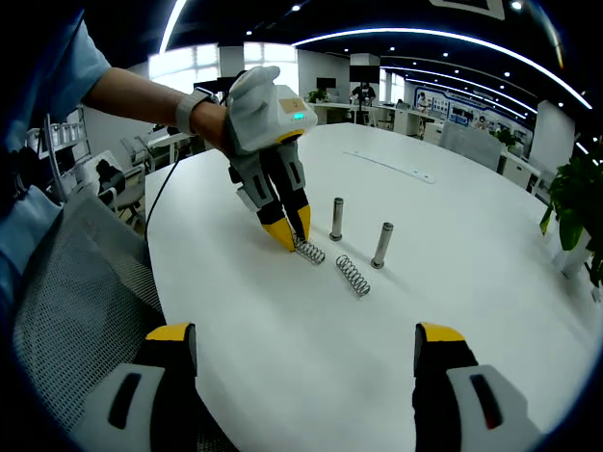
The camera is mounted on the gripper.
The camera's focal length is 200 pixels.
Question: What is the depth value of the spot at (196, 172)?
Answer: around 53.5 cm

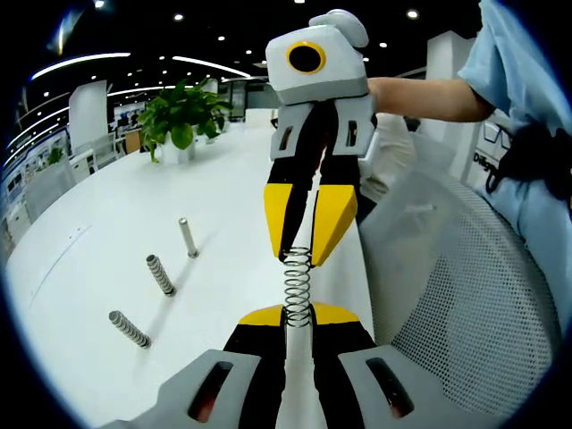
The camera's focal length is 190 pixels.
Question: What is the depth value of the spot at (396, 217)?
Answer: around 26.1 cm

